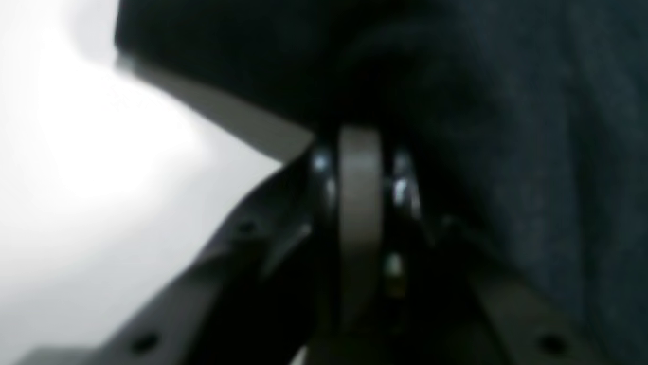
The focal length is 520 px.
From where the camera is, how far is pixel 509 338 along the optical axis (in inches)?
2.50

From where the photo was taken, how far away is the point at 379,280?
0.322ft

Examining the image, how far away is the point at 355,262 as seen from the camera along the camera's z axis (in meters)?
0.10

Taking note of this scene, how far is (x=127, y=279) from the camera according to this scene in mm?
105

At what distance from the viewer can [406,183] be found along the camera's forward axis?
0.10 meters

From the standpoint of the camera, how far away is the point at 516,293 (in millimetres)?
71

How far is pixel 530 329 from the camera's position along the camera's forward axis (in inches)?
2.54

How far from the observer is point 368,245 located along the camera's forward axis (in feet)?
0.31

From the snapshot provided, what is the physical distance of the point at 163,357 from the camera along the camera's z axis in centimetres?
6.2
